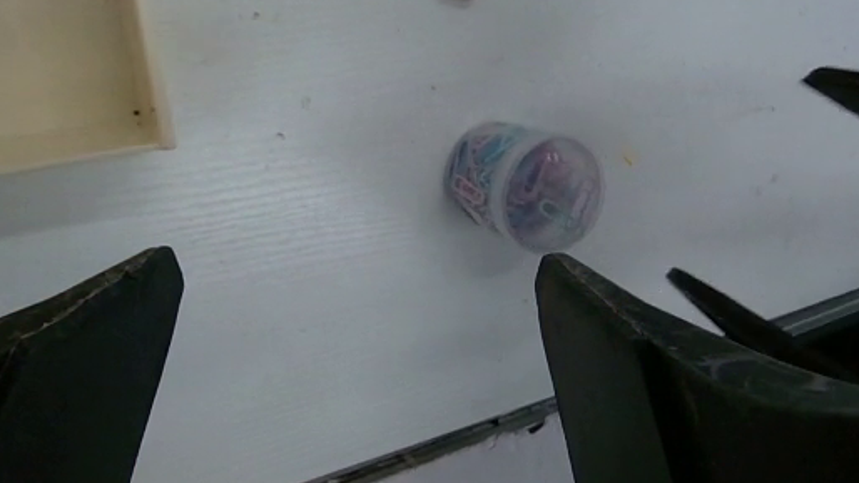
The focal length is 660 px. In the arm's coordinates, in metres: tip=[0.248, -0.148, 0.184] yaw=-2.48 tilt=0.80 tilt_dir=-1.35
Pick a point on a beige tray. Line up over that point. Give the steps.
Beige tray: pixel (2, 55)
Going straight down, the gripper lands at: (221, 167)
Error right in the picture ≈ -0.085 m
Error up in the picture ≈ 0.050 m
Picture right, in the arm's axes = (cos(yaw), sin(yaw)) = (cos(-2.48), sin(-2.48)) = (-0.789, -0.614)
Picture up, in the arm's axes = (-sin(yaw), cos(yaw)) = (0.614, -0.789)
Move = error right * picture right + error up * picture up = -0.085 * (-0.789, -0.614) + 0.050 * (0.614, -0.789) = (0.098, 0.013) m
Target = tip + move = (0.248, -0.148) + (0.098, 0.013) = (0.346, -0.135) m
Length of the move = sqrt(0.098^2 + 0.013^2) = 0.099 m
Lined up before the move (within 0.02 m)? 0.099 >= 0.02, so no
